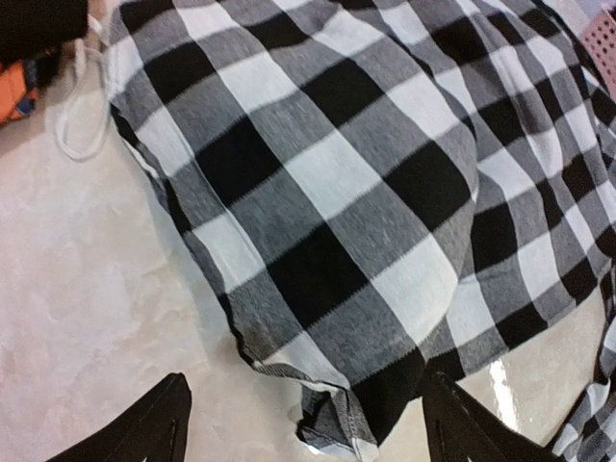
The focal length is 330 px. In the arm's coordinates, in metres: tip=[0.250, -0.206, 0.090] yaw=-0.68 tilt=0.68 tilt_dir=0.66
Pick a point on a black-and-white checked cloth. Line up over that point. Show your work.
Black-and-white checked cloth: pixel (381, 173)
Where the gripper would land: (283, 360)
Error right in the picture ≈ 0.049 m
Error up in the picture ≈ 0.096 m
Picture right, in the arm's axes = (cos(yaw), sin(yaw)) = (cos(-0.68), sin(-0.68)) = (0.778, -0.629)
Picture up, in the arm's axes = (-sin(yaw), cos(yaw)) = (0.629, 0.778)
Move = error right × picture right + error up × picture up = 0.049 × (0.778, -0.629) + 0.096 × (0.629, 0.778) = (0.099, 0.044) m
New position = tip + move = (0.250, -0.206) + (0.099, 0.044) = (0.349, -0.162) m
Distance to move = √(0.099² + 0.044²) = 0.108 m
Lined up to begin with (within 0.02 m)? 0.108 ≥ 0.02, so no
